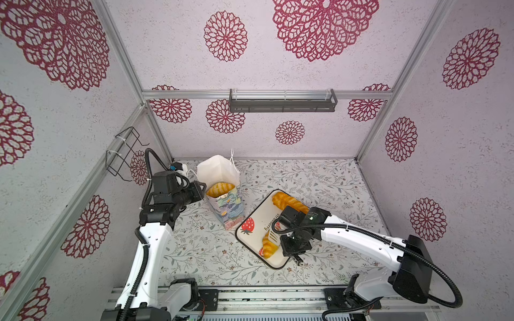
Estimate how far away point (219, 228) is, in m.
0.954
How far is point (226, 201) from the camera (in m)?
0.789
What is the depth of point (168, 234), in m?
0.508
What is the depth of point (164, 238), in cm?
48.8
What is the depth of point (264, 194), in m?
1.076
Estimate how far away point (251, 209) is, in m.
1.020
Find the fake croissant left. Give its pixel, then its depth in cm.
(218, 188), 93.4 cm
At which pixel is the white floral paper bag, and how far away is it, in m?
(222, 183), 0.945 m
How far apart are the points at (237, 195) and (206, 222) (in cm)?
26.8
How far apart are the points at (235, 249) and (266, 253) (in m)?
0.140
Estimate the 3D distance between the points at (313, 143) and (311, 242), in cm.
59.6
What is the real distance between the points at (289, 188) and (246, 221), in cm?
30.5
